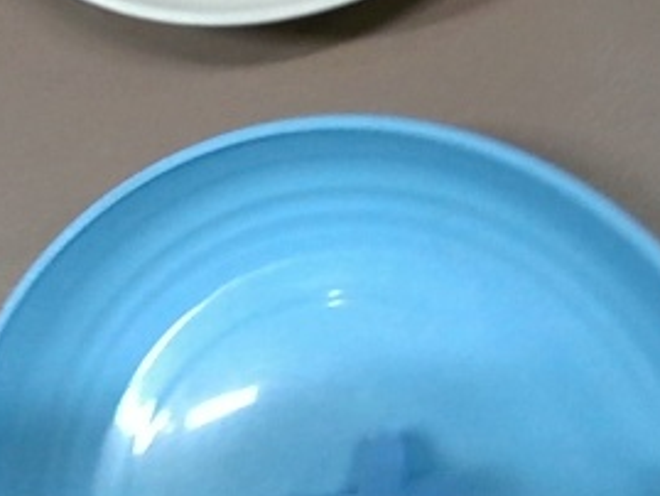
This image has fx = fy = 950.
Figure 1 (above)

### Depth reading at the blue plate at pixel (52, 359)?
Close to 24.2 centimetres.

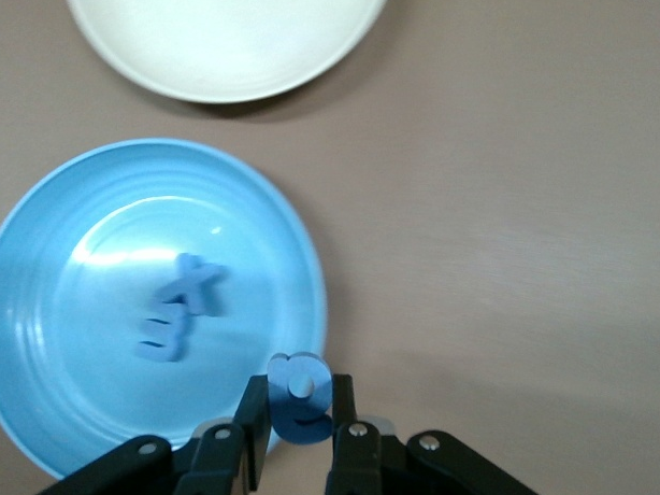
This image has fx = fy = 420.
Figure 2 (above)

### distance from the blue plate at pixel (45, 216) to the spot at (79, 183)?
roughly 3.0 centimetres

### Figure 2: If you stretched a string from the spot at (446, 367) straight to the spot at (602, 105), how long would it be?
That's roughly 18.6 centimetres.

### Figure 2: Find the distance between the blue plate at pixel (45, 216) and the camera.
Somewhere near 24.8 centimetres.

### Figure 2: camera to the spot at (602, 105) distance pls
Looks like 25.2 centimetres.

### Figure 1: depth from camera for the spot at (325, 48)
Close to 24.2 centimetres.

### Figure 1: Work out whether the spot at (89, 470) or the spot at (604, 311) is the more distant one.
My answer is the spot at (89, 470).

